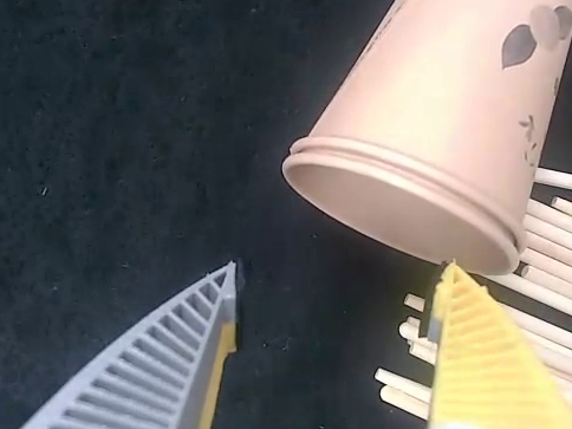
(1) what depth is pixel 169,50 at
Solution: 197mm.
(2) what depth is pixel 329,145 at
Solution: 134mm.
(3) what depth is pixel 6,110 at
Solution: 198mm.
(4) what depth is pixel 187,318 at
Solution: 106mm.
(5) what depth is pixel 59,88 at
Solution: 197mm.
(6) what depth is pixel 569,331 at
Solution: 195mm.
